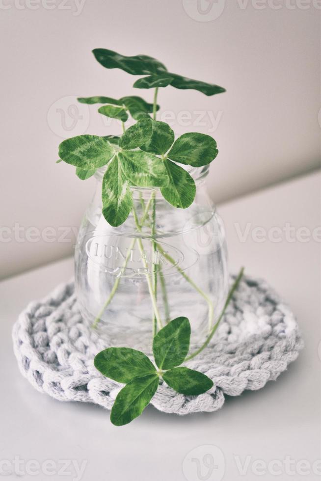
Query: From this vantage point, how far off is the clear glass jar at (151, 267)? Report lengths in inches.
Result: The camera is 15.9 inches from the clear glass jar at (151, 267).
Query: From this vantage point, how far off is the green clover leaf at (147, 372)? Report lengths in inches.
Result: The camera is 14.9 inches from the green clover leaf at (147, 372).
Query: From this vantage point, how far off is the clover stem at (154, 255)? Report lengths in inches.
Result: The camera is 15.8 inches from the clover stem at (154, 255).
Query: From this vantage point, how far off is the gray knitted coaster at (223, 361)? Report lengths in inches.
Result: The camera is 16.4 inches from the gray knitted coaster at (223, 361).
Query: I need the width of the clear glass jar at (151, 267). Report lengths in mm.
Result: 76 millimetres, roughly.
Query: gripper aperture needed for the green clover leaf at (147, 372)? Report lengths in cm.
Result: I'd put it at 4.0 centimetres.
